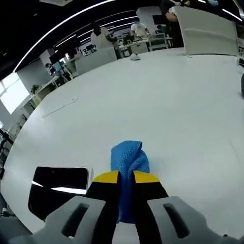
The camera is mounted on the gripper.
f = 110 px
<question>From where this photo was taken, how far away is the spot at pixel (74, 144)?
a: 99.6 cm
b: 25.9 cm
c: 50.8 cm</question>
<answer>b</answer>
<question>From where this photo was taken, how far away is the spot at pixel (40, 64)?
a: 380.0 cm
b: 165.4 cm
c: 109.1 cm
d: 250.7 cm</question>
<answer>a</answer>
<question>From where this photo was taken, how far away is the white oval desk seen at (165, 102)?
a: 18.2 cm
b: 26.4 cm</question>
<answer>b</answer>
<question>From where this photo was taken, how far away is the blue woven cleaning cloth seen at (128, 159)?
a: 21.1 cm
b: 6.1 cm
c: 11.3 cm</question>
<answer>c</answer>
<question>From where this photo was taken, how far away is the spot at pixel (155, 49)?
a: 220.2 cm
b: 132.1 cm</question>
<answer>a</answer>
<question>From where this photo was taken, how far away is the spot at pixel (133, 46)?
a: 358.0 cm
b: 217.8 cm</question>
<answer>b</answer>
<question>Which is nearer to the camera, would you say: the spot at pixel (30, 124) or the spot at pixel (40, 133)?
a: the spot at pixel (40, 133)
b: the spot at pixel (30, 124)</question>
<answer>a</answer>
